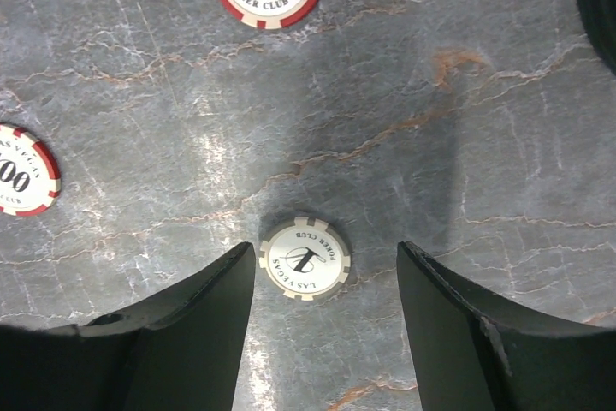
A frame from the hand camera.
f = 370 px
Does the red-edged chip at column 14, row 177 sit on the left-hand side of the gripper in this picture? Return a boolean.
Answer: True
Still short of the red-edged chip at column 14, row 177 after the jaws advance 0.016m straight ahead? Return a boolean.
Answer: True
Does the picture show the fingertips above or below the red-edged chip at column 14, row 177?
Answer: Below
